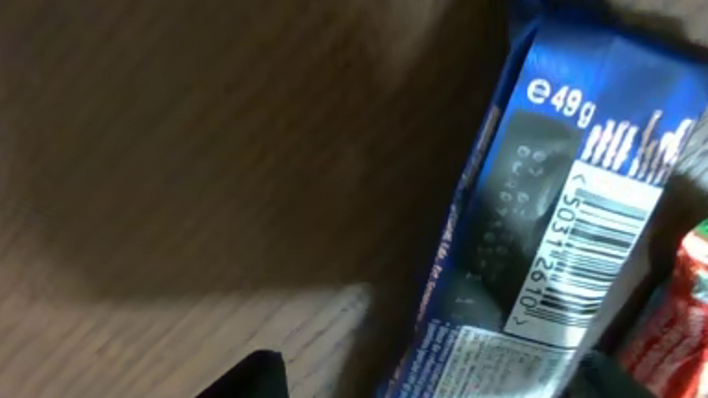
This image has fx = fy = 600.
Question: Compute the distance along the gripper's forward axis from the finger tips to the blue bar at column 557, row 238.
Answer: Something like 8 millimeters.

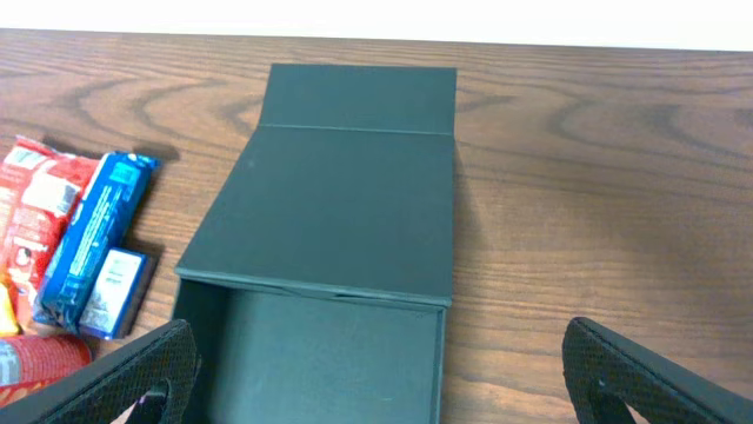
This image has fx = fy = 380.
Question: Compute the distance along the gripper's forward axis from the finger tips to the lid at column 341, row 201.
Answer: Something like 233 millimeters.

